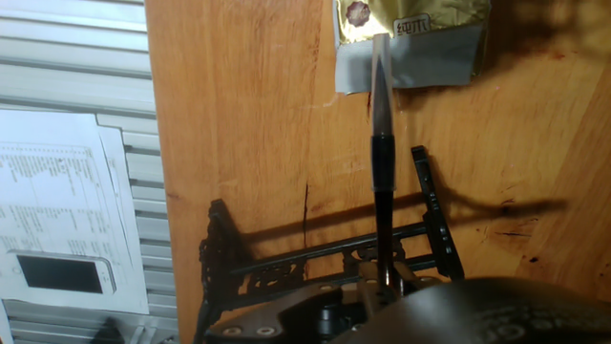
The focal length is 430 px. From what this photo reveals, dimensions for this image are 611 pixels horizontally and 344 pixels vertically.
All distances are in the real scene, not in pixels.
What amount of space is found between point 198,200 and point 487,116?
33.9 centimetres

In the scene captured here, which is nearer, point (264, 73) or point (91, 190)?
point (264, 73)

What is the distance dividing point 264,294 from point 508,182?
0.968 feet

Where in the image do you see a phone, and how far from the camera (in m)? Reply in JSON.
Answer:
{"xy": [57, 272], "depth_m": 0.595}

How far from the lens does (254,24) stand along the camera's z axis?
1.348 feet

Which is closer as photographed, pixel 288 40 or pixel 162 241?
pixel 288 40

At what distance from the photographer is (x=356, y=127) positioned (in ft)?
1.513

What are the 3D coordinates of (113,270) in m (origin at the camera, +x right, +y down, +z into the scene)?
(-0.270, 0.132, 0.590)

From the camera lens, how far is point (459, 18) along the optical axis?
33.9 cm

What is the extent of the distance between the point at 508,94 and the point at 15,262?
0.652 metres

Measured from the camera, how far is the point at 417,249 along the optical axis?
535mm

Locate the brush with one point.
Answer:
(383, 163)

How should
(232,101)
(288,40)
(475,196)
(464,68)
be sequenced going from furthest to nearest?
(475,196), (232,101), (288,40), (464,68)

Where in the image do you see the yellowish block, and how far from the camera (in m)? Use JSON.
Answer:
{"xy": [410, 38], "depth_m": 0.352}

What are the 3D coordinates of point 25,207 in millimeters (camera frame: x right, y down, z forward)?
(-358, 42, 541)

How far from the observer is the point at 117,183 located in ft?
1.697

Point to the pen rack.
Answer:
[315,258]

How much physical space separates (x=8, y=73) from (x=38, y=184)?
138 mm

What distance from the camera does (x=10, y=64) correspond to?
0.448 m

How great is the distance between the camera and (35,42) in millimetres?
435

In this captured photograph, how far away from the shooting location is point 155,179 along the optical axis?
512 millimetres
